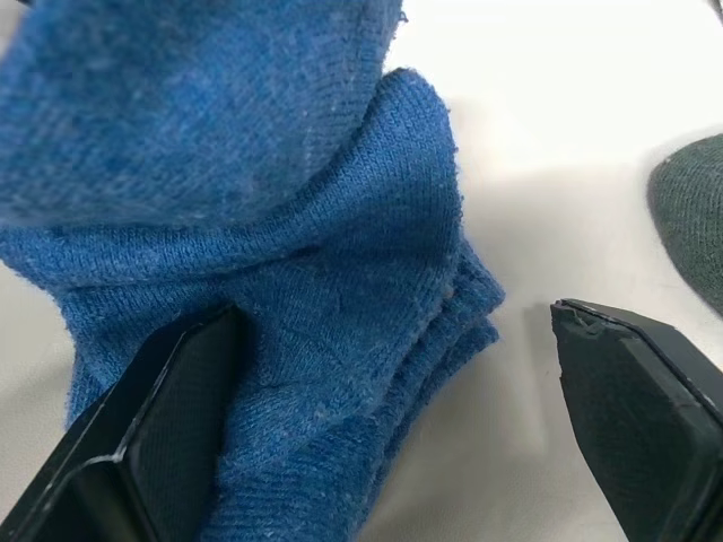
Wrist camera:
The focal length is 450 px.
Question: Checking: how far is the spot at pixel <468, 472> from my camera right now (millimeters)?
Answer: 94 millimeters

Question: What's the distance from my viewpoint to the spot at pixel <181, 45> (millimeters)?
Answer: 52 millimeters

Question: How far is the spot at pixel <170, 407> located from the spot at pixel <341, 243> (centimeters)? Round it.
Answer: 4 centimeters

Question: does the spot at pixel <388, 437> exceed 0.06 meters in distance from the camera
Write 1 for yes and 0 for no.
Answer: 1

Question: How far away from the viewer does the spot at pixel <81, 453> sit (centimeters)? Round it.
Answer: 6 centimeters

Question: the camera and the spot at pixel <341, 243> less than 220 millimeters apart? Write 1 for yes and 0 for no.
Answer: 1

